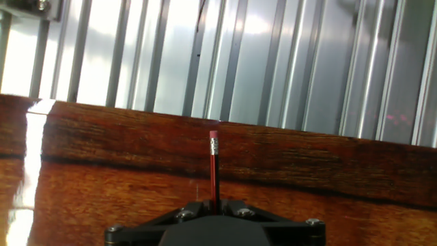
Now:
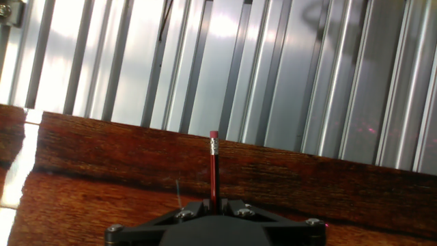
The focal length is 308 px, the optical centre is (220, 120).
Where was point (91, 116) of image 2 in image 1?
[133, 107]
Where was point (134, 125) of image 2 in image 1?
[175, 115]
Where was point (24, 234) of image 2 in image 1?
[72, 226]
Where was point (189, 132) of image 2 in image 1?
[230, 120]
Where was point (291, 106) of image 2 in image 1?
[329, 91]
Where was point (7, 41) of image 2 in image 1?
[46, 36]
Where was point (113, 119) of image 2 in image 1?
[155, 110]
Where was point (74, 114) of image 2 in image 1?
[116, 106]
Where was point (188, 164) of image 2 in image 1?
[230, 151]
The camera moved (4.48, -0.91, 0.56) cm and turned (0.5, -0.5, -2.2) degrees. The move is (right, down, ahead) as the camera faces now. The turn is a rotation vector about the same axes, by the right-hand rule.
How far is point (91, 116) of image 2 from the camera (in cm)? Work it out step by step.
Same point in image 1: (133, 107)
Lens distortion: small
With the camera's turn undone = (133, 107) rotated by (-0.5, 0.5, 2.2) degrees = (136, 106)
Shift in x = 136 - 91 = 45 px
Pixels from centre = 136 - 220 = -84 px
Depth = (focal length * move right - pixels from centre * move ahead) / shift = (308 * 4.48 - (-84) * 0.56) / 45 = (1379.84 - (-47.04)) / 45 = 1426.88 / 45 = 31.7 cm
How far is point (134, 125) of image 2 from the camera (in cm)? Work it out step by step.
Same point in image 1: (175, 115)
Lens distortion: small
With the camera's turn undone = (175, 115) rotated by (-0.5, 0.5, 2.2) degrees = (178, 116)
Shift in x = 178 - 134 = 44 px
Pixels from centre = 178 - 220 = -42 px
Depth = (focal length * move right - pixels from centre * move ahead) / shift = (308 * 4.48 - (-42) * 0.56) / 44 = (1379.84 - (-23.52)) / 44 = 1403.36 / 44 = 31.9 cm
